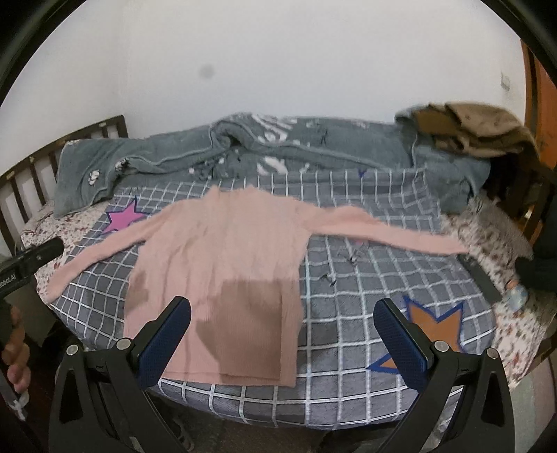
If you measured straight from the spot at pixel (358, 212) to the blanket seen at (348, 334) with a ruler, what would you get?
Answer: 28.6 cm
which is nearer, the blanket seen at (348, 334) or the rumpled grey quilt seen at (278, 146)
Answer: The blanket
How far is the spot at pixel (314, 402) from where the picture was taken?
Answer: 20.9 cm
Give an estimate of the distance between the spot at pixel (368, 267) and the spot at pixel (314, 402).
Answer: 23.4 cm
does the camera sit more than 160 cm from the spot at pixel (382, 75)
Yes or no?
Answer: No
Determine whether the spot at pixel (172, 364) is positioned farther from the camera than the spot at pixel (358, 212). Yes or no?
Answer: No
